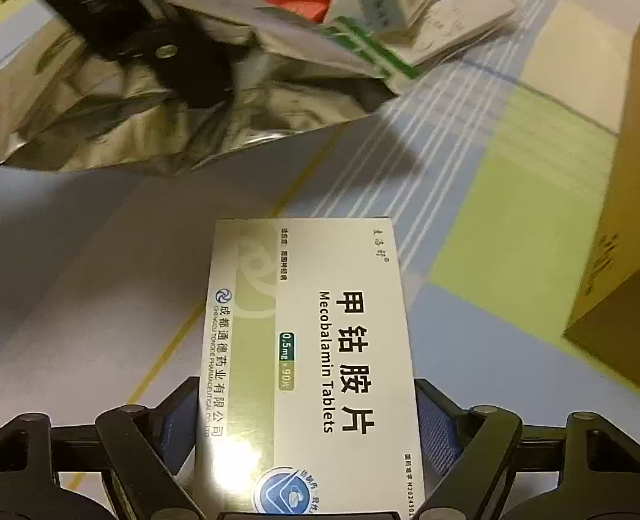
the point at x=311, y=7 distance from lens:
0.25 metres
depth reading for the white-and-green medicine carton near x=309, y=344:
0.13 metres
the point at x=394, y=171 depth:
0.22 metres
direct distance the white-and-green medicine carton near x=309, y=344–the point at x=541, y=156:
0.19 metres
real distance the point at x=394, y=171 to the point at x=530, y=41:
0.19 metres
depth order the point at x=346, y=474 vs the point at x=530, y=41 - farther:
the point at x=530, y=41
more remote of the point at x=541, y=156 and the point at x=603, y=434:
the point at x=541, y=156
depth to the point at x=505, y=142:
0.24 metres
